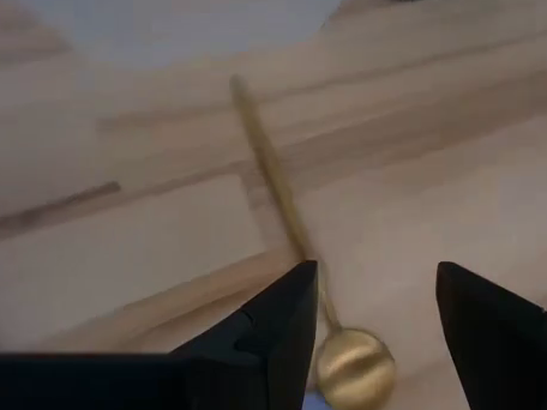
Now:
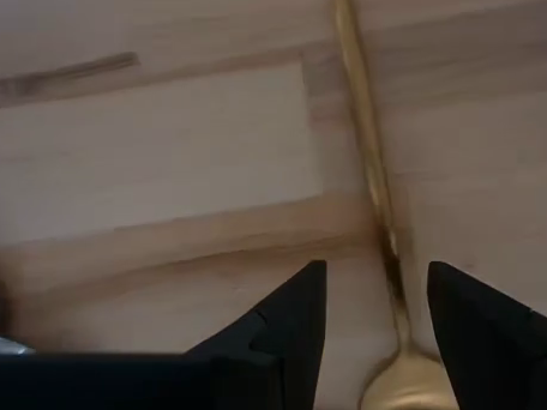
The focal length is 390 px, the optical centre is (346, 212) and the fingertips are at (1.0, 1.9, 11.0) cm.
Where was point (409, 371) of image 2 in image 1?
[341, 339]
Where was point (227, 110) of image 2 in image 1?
[191, 210]
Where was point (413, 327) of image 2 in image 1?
[337, 313]
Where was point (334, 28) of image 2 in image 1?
[253, 150]
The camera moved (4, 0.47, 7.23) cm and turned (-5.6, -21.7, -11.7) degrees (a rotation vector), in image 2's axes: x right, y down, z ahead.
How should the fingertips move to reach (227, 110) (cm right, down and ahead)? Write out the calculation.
Same point in image 1: (191, 210)
Lens distortion: small
With the camera's turn undone = (191, 210) rotated by (5.6, 21.7, 11.7) degrees = (352, 158)
Shift in x = 352 - 227 = 125 px
Pixels from centre = 352 - 346 = 6 px
Depth = (focal length * move right - pixels from centre * move ahead) / shift = (390 * 4 - 6 * 7.23) / 125 = (1560 - 43.38) / 125 = 1516.62 / 125 = 12.1 cm
Right of the camera = (x - centre x) * depth / focal length = (227 - 346) * 12.1 / 390 = -3.7 cm
Down from the camera = (y - centre y) * depth / focal length = (110 - 212) * 12.1 / 390 = -3.2 cm
Offset = (right, down, depth) - fingertips = (-3.7, -3.2, 12.1) - (1.0, 1.9, 11.0) = (-4.7, -5.1, 1.1) cm
Is that point where the fingertips would close? no
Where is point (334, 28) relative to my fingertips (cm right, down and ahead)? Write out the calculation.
Same point in image 1: (253, 150)
Lens distortion: small
With the camera's turn undone = (253, 150) rotated by (5.6, 21.7, 11.7) degrees = (420, 108)
Shift in x = 420 - 334 = 86 px
Pixels from centre = 420 - 346 = 74 px
Depth = (focal length * move right - pixels from centre * move ahead) / shift = (390 * 4 - 74 * 7.23) / 86 = (1560 - 535.02) / 86 = 1024.98 / 86 = 11.9 cm
Right of the camera = (x - centre x) * depth / focal length = (334 - 346) * 11.9 / 390 = -0.4 cm
Down from the camera = (y - centre y) * depth / focal length = (28 - 212) * 11.9 / 390 = -5.6 cm
Offset = (right, down, depth) - fingertips = (-0.4, -5.6, 11.9) - (1.0, 1.9, 11.0) = (-1.4, -7.5, 0.9) cm
Is that point where the fingertips would close? no
